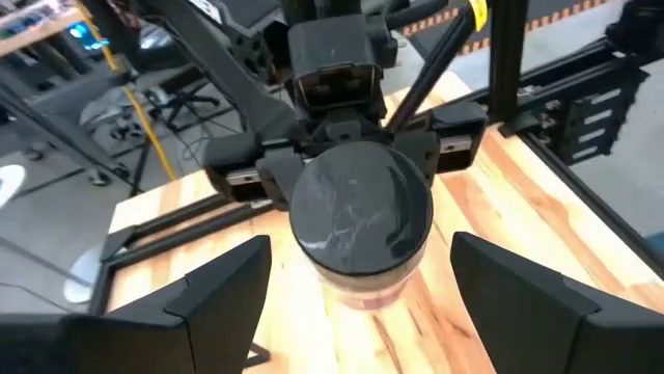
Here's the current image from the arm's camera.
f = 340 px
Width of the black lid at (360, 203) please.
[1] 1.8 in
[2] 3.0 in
[1] 1.8 in

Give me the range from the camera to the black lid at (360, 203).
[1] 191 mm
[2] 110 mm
[2] 110 mm

